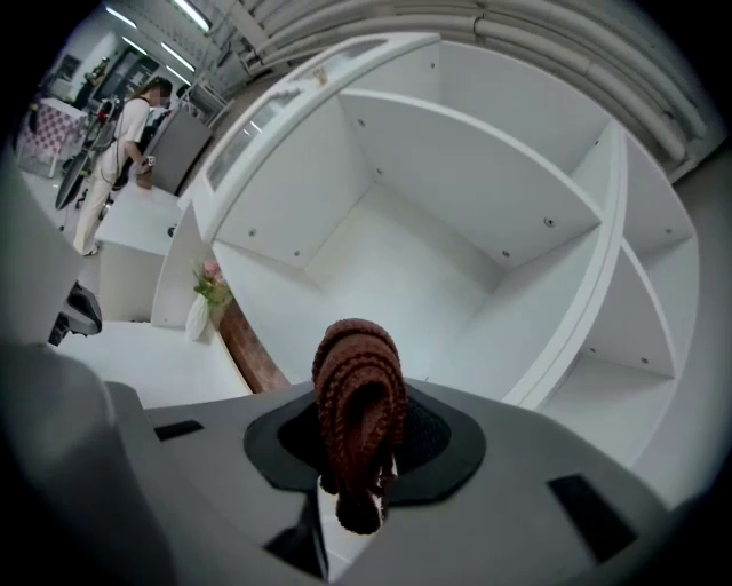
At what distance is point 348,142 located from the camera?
0.27 metres

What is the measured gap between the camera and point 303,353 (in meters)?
0.18

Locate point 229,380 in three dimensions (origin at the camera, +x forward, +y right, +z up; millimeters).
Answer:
(507, -525, -340)

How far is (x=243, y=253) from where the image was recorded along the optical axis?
254 mm

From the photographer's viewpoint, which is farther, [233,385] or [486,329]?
[233,385]

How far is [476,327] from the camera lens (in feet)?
0.87

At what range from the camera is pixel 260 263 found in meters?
0.28

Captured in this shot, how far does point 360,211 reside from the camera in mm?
403

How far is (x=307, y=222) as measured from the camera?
345 mm

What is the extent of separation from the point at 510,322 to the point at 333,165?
392 mm

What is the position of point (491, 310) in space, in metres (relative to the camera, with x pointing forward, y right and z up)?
(0.255, 0.208, -0.034)

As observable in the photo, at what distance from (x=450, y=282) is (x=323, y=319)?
261 mm

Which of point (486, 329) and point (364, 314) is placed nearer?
point (486, 329)

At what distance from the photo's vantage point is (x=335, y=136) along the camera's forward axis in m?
0.25

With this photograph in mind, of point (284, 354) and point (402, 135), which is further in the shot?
point (402, 135)

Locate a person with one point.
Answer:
(120, 132)

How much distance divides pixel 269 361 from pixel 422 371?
51.5cm

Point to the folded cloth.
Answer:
(357, 383)

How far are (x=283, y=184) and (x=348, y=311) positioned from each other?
0.29 meters
